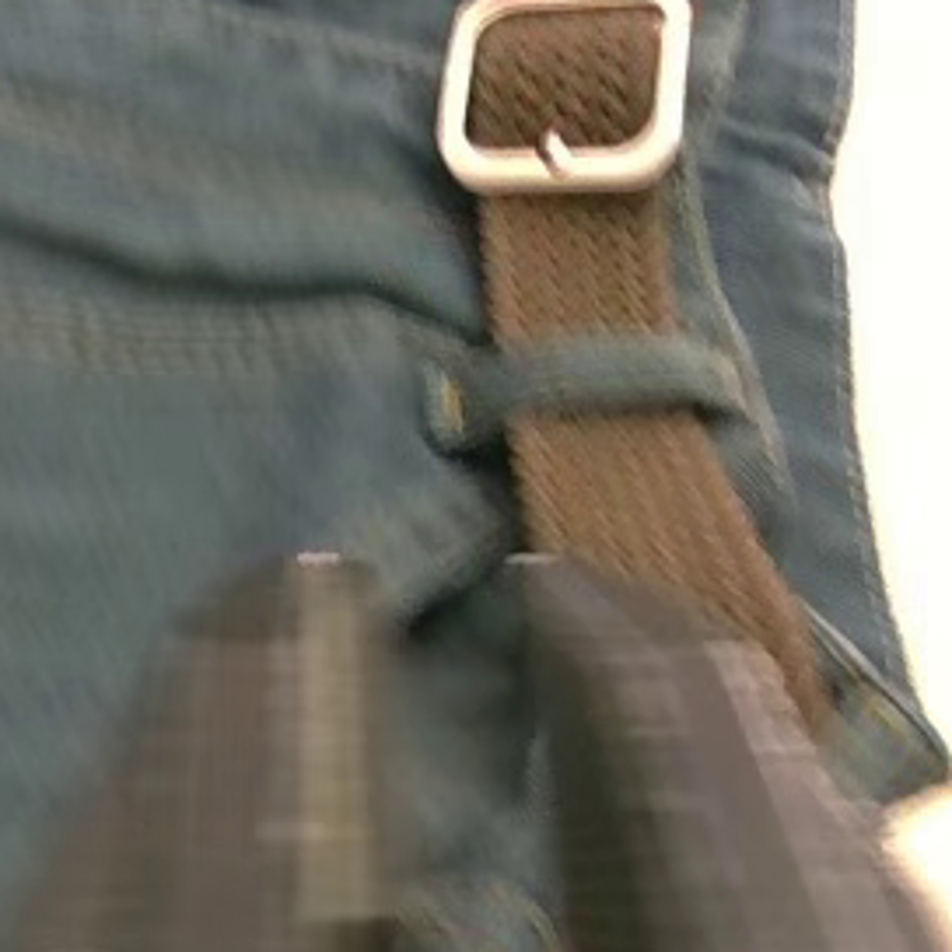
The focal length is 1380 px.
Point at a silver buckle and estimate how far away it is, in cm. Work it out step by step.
Position in the image: (551, 166)
Edges: (442, 84), (684, 84)
Span in pixels = 684 - 442 = 242 px
Actual span ~ 3.7 cm
Depth = focal length * actual span / span in pixels = 1380 * 3.7 / 242 = 21.1 cm
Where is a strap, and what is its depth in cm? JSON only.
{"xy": [558, 71], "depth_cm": 21.0}
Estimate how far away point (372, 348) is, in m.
0.20
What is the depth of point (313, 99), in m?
0.23
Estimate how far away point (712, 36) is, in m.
0.26
